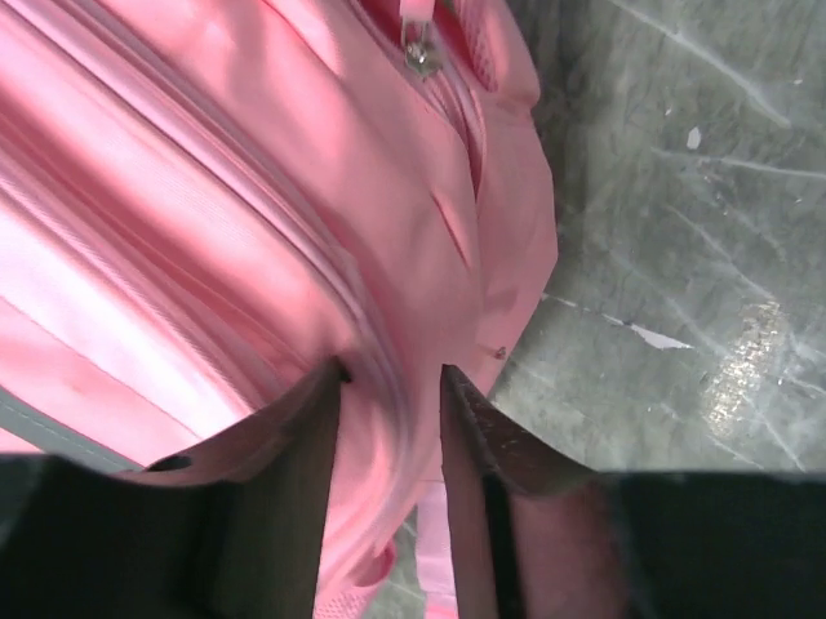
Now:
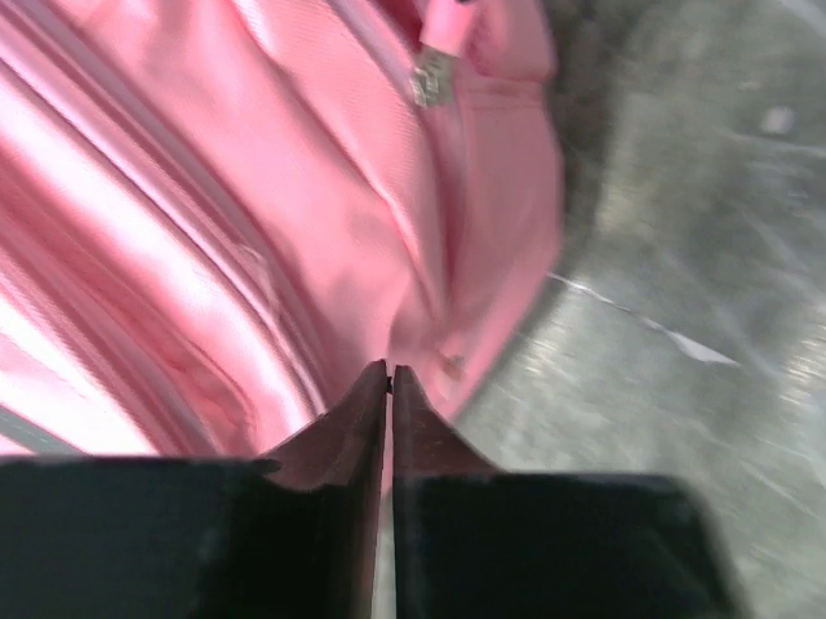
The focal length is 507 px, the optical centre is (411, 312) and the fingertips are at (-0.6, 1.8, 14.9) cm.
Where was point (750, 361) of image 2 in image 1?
[701, 343]
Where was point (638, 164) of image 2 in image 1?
[587, 183]
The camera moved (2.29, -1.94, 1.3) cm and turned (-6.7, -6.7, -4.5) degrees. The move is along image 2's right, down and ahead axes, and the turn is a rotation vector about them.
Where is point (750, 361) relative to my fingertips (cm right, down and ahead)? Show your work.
Same point in image 1: (701, 343)
Lens distortion: small
Corrected for the turn = (701, 343) rotated by (6.7, 6.7, 4.5) degrees = (783, 311)
Parallax in y = 311 - 361 = -50 px
Pixels from centre = 311 - 312 = -1 px
Depth = (focal length × move down - pixels from centre × move ahead) / parallax = (507 × (-1.94) - (-1) × 1.3) / (-50) = (-983.58 - (-1.3)) / (-50) = -982.28 / (-50) = 19.6 cm
Right of the camera ≈ 13.3 cm
Down from the camera ≈ 1.9 cm
From the fingertips = (right, down, depth) - fingertips = (13.3, 1.9, 19.6) - (-0.6, 1.8, 14.9) = (13.9, 0.1, 4.7) cm
Would the fingertips close on that exact spot? no
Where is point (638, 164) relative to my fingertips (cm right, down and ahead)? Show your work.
Same point in image 1: (587, 183)
Lens distortion: small
Corrected for the turn = (587, 183) rotated by (6.7, 6.7, 4.5) degrees = (678, 127)
Parallax in x = 678 - 638 = 40 px
Pixels from centre = 678 - 411 = 267 px
Depth = (focal length × move right - pixels from centre × move ahead) / parallax = (507 × 2.29 - 267 × 1.3) / 40 = (1161.03 - 347.1) / 40 = 813.93 / 40 = 20.3 cm
Right of the camera = (x - centre x) × depth / focal length = (638 - 411) × 20.3 / 507 = 9.1 cm
Down from the camera = (y - centre y) × depth / focal length = (164 - 312) × 20.3 / 507 = -5.9 cm
From the fingertips = (right, down, depth) - fingertips = (9.1, -5.9, 20.3) - (-0.6, 1.8, 14.9) = (9.7, -7.7, 5.4) cm
Would the fingertips close on that exact spot? no
